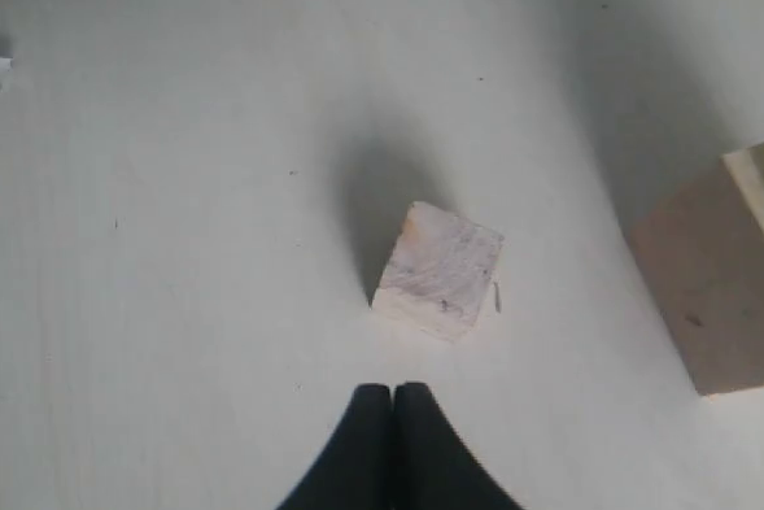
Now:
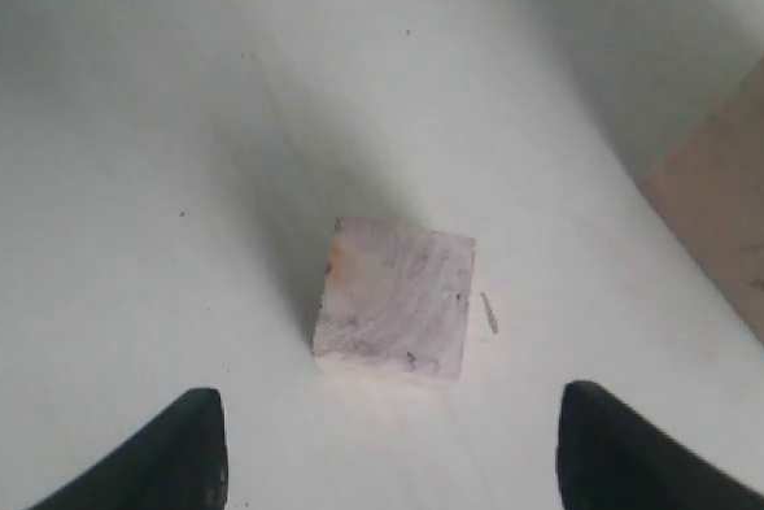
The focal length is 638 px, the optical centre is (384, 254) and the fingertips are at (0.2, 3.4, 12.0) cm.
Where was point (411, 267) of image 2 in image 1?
[457, 244]
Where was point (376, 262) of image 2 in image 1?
[434, 235]
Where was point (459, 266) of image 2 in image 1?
[490, 252]
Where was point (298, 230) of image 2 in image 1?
[372, 205]
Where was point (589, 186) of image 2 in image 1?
[588, 224]
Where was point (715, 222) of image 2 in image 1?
[671, 268]
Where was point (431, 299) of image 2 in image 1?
[466, 268]
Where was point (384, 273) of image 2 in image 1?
[438, 243]
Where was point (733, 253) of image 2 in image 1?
[678, 292]
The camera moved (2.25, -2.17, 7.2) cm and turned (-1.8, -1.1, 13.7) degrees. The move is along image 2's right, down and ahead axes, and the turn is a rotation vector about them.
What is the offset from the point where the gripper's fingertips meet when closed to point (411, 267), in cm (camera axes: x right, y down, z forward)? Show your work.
In image 1: (457, 244)
Lens distortion: small
With the camera's turn undone = (457, 244) rotated by (1.8, 1.1, -13.7) degrees = (463, 206)
Parallax in y = 206 - 267 = -61 px
Pixels from centre = 206 - 254 = -48 px
Depth = (focal length · move down - pixels from centre · move ahead) / parallax = (638 · (-2.17) - (-48) · 7.2) / (-61) = (-1384.46 - (-345.6)) / (-61) = -1038.86 / (-61) = 17.0 cm
Right of the camera = (x - centre x) · depth / focal length = (411 - 384) · 17.0 / 638 = 0.7 cm
Down from the camera = (y - centre y) · depth / focal length = (267 - 254) · 17.0 / 638 = 0.3 cm
Offset = (right, down, depth) - fingertips = (0.7, 0.3, 17.0) - (0.2, 3.4, 12.0) = (0.5, -3.1, 5.0) cm
Between the fingers? no
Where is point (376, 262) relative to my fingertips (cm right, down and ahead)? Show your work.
In image 1: (434, 235)
Lens distortion: small
With the camera's turn undone = (434, 235) rotated by (1.8, 1.1, -13.7) degrees = (438, 202)
Parallax in x = 438 - 376 = 62 px
Pixels from centre = 438 - 384 = 54 px
Depth = (focal length · move right - pixels from centre · move ahead) / parallax = (638 · 2.25 - 54 · 7.2) / 62 = (1435.5 - 388.8) / 62 = 1046.7 / 62 = 16.9 cm
Right of the camera = (x - centre x) · depth / focal length = (376 - 384) · 16.9 / 638 = -0.2 cm
Down from the camera = (y - centre y) · depth / focal length = (262 - 254) · 16.9 / 638 = 0.2 cm
Offset = (right, down, depth) - fingertips = (-0.2, 0.2, 16.9) - (0.2, 3.4, 12.0) = (-0.4, -3.2, 4.9) cm
Between the fingers? no
